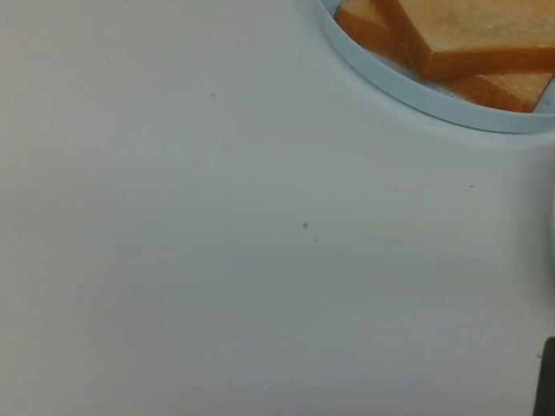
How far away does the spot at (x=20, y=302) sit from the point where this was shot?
24.1cm
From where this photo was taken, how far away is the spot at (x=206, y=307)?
25.3cm
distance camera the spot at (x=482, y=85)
35.3cm
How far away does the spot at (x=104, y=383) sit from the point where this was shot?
22.7cm
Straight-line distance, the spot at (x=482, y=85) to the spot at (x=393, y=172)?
7.5cm
